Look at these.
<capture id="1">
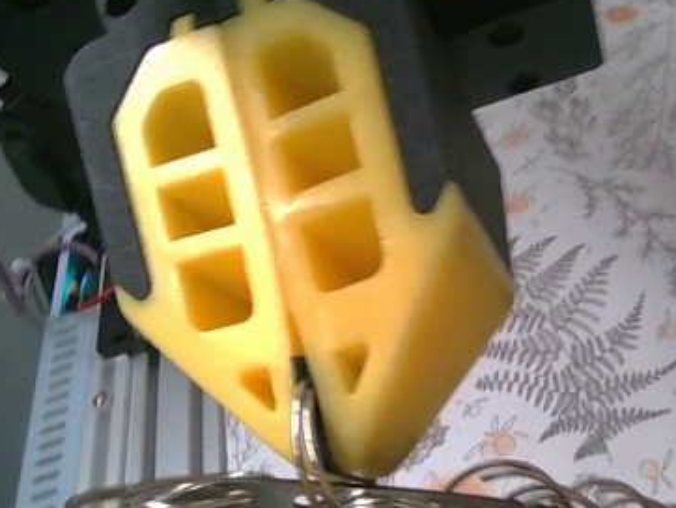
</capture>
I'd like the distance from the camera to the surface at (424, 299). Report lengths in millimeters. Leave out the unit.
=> 91
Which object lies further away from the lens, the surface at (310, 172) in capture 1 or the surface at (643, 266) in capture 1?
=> surface at (643, 266) in capture 1
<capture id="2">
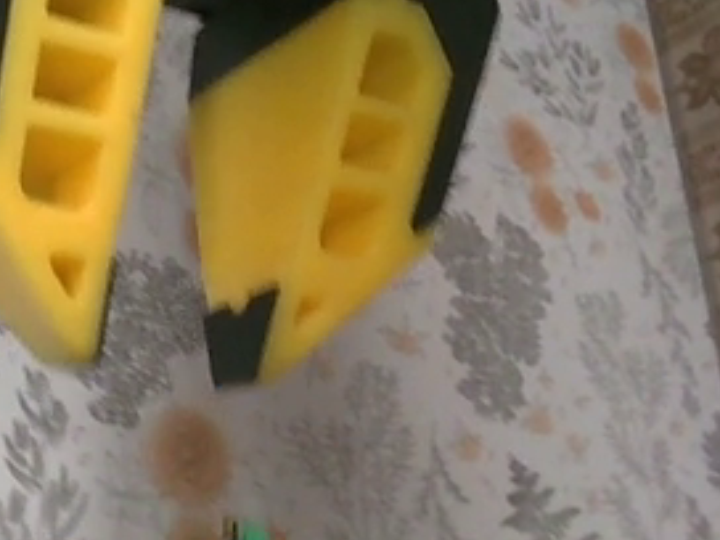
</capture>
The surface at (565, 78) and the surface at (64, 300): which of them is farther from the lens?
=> surface at (565, 78)
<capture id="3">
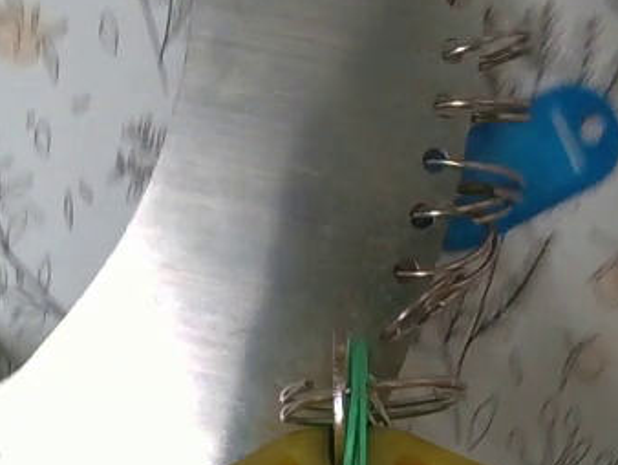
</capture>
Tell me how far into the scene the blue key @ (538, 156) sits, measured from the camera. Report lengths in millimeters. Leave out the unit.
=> 142
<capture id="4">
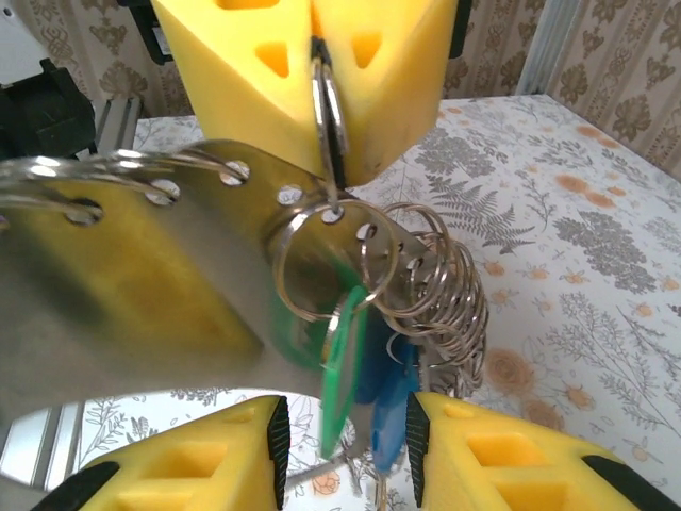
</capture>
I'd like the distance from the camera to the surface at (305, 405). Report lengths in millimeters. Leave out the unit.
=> 297
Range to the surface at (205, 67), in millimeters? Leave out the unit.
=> 65
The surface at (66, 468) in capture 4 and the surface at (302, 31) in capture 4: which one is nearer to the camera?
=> surface at (302, 31) in capture 4
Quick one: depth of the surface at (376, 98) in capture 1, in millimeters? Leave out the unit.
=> 94
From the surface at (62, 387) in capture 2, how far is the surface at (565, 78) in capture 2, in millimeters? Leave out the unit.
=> 438
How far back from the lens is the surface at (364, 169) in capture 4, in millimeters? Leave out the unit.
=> 67
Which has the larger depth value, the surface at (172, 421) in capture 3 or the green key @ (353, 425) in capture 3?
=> surface at (172, 421) in capture 3
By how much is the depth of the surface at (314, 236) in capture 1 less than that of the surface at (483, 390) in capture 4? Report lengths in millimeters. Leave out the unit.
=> 213
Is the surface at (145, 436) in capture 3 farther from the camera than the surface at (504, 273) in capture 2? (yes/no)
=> No
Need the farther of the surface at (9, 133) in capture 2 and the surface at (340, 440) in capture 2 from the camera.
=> surface at (340, 440) in capture 2
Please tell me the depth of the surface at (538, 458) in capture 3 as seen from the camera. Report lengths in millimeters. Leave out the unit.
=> 149
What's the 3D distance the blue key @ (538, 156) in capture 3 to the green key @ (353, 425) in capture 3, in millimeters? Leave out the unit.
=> 81
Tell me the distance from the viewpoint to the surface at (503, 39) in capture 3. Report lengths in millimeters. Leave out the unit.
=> 140
